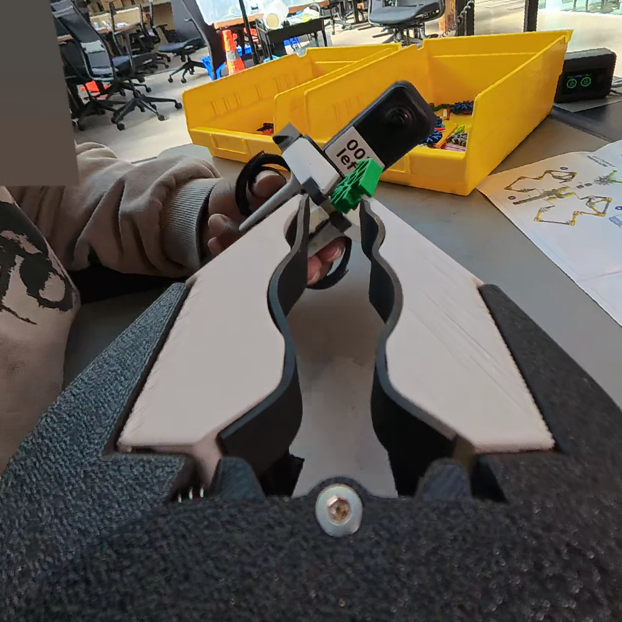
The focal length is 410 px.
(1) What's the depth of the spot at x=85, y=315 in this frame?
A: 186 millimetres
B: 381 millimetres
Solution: B
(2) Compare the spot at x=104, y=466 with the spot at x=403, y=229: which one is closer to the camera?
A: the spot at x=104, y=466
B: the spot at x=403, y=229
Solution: A
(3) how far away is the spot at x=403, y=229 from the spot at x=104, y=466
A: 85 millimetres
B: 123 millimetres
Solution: A
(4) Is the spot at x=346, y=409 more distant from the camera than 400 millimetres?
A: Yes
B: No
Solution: B
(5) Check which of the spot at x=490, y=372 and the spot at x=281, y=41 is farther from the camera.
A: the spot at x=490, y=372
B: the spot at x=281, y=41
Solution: B
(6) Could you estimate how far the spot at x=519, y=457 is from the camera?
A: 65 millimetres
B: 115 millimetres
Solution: A
